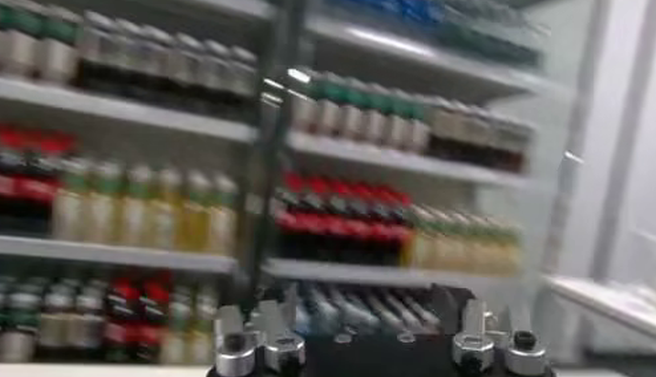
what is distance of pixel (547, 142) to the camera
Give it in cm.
183.6 cm
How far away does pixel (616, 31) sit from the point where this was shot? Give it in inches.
95.6 in
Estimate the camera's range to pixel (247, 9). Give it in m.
1.181 m
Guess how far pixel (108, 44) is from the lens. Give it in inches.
42.9 in
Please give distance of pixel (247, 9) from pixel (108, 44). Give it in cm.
36.2 cm
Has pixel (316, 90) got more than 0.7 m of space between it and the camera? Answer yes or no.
yes
